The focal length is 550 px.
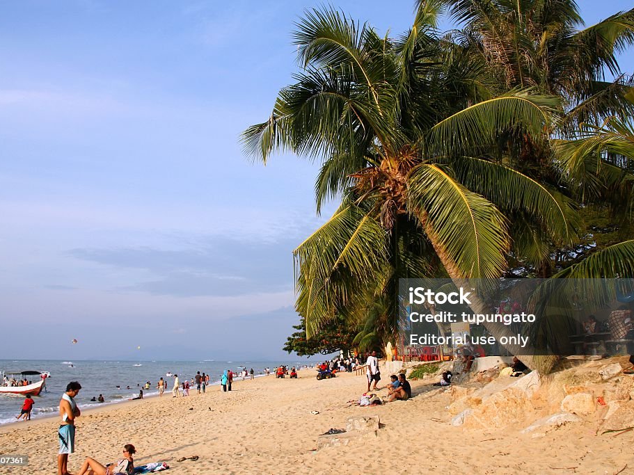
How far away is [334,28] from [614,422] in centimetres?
786

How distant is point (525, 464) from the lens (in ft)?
23.2

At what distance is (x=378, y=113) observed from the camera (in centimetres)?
1001

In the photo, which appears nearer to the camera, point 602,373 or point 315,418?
point 602,373

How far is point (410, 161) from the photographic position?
33.1ft

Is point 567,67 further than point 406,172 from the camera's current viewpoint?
Yes

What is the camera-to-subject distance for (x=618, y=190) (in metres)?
9.94

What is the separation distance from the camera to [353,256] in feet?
30.8

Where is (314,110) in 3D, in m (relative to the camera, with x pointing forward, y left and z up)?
(10.35, 0.05, 2.38)

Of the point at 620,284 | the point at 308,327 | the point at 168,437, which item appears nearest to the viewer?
the point at 620,284

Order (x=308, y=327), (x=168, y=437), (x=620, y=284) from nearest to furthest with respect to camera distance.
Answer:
(x=620, y=284), (x=308, y=327), (x=168, y=437)

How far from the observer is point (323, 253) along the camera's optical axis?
956 cm

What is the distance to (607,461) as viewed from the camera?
21.2 feet

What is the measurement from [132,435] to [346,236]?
886 centimetres

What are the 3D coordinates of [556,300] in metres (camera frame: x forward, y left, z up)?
(8.88, -3.87, -1.01)

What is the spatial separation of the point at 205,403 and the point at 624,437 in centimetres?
1961

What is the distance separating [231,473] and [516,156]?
8.52 meters

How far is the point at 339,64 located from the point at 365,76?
650 mm

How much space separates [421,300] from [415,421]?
2402mm

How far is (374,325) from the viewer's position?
2462 cm

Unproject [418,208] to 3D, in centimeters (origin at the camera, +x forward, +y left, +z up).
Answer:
(949, -175, 49)

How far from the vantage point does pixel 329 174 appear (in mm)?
11552
